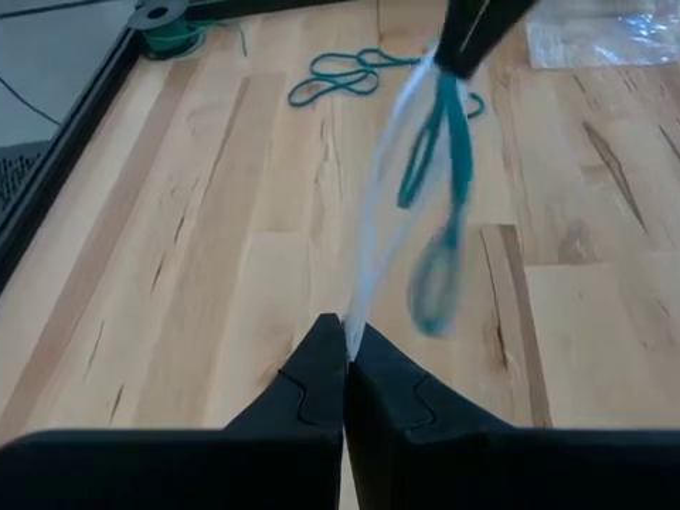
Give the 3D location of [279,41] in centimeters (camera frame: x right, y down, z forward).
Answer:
(-6.3, -22.2, 47.5)

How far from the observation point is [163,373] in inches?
10.41

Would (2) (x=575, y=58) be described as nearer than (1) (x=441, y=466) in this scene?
No

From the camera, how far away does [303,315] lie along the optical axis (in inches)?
10.88

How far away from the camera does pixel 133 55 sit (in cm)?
49.3

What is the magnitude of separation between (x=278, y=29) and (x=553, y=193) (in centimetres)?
34.3

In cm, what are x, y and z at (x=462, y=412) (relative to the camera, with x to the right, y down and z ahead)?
(1.6, 2.1, 6.3)

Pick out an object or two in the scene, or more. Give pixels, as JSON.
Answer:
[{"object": "thin grey-teal rubber band", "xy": [459, 169]}]

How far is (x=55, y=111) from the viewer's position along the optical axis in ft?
6.361

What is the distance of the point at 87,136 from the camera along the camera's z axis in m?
0.420

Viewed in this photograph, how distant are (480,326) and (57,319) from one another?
0.897ft

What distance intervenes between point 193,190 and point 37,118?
2.069m

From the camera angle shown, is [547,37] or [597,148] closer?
[597,148]

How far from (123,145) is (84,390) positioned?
23.7cm

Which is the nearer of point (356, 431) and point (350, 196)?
point (356, 431)

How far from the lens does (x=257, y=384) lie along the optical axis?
9.97 inches

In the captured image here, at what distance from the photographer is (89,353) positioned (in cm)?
27.9

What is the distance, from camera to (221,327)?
0.278m
